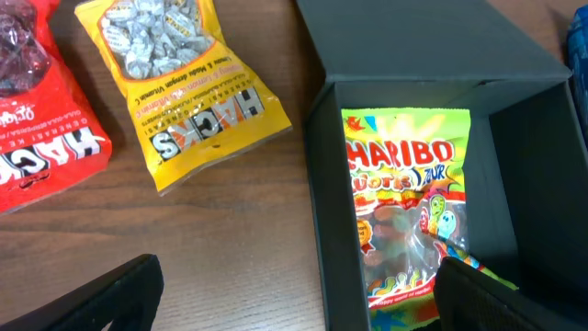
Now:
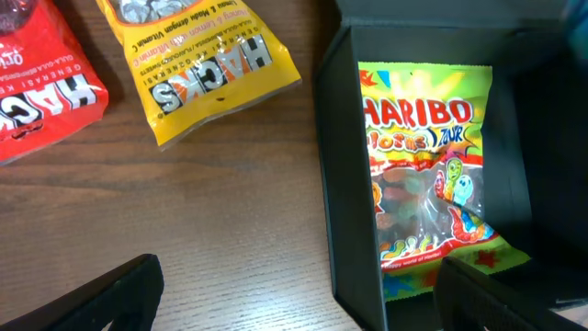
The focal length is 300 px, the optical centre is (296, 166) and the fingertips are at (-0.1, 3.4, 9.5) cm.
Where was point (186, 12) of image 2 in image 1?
[185, 68]
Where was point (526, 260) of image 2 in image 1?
[514, 290]
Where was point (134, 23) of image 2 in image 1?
[138, 79]
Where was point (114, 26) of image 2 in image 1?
[118, 81]
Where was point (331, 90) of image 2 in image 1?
[320, 136]
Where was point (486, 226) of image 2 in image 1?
[472, 259]
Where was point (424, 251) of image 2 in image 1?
[414, 287]
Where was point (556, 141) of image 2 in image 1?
[532, 177]
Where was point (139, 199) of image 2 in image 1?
[137, 242]
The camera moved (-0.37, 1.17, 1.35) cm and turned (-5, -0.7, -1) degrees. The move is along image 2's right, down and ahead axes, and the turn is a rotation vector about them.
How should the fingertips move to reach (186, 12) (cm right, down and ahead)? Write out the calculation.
Match in image 1: (185, 68)
Lens distortion: small
With the camera's turn undone = (185, 68) rotated by (5, 0.7, 1) degrees = (188, 37)
Disparity in y = 37 - 12 = 25 px
Pixels from centre = 37 - 166 = -129 px
Depth = (focal length * move down - pixels from centre * move ahead) / disparity = (300 * 1.17 - (-129) * 1.35) / 25 = (351 - (-174.15)) / 25 = 525.15 / 25 = 21.0 cm
Right of the camera: about -7.8 cm
Down from the camera: about -10.9 cm
From the fingertips = (right, down, depth) - fingertips = (-7.8, -10.9, 21.0) - (-0.1, 3.4, 9.5) = (-7.7, -14.3, 11.5) cm
Between the fingers? no
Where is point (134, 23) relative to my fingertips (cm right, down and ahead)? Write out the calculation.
Match in image 1: (138, 79)
Lens distortion: small
With the camera's turn undone = (138, 79) rotated by (5, 0.7, 1) degrees = (140, 48)
Disparity in y = 48 - 23 = 25 px
Pixels from centre = 48 - 166 = -118 px
Depth = (focal length * move down - pixels from centre * move ahead) / disparity = (300 * 1.17 - (-118) * 1.35) / 25 = (351 - (-159.3)) / 25 = 510.3 / 25 = 20.4 cm
Right of the camera: about -11.2 cm
Down from the camera: about -9.9 cm
From the fingertips = (right, down, depth) - fingertips = (-11.2, -9.9, 20.4) - (-0.1, 3.4, 9.5) = (-11.1, -13.3, 10.9) cm
Between the fingers? no
